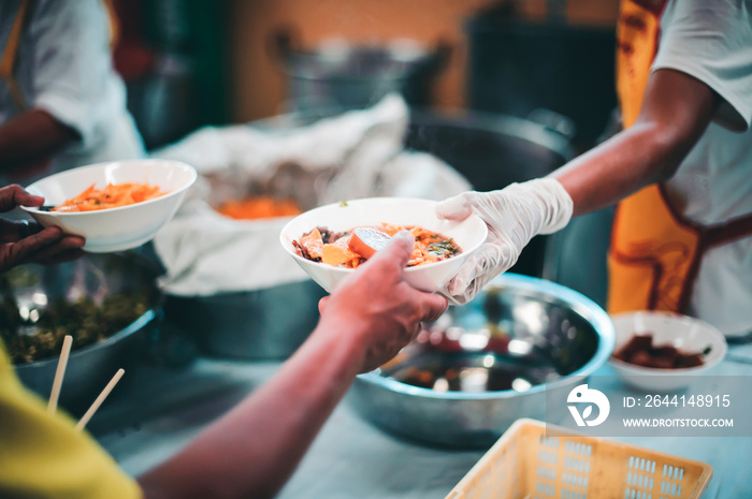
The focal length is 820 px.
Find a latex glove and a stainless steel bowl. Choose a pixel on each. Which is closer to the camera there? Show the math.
Latex glove: at (504, 228), depth ~ 72.2 cm
Stainless steel bowl: at (488, 364), depth ~ 91.0 cm
Compare the depths: 72.2 < 91.0
Closer: latex glove
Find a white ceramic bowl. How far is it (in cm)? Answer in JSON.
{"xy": [387, 215], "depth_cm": 73.1}
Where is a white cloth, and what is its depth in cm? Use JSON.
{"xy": [312, 181], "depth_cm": 125.8}
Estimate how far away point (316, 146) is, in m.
1.247
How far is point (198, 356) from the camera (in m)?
0.948
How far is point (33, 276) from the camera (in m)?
0.969
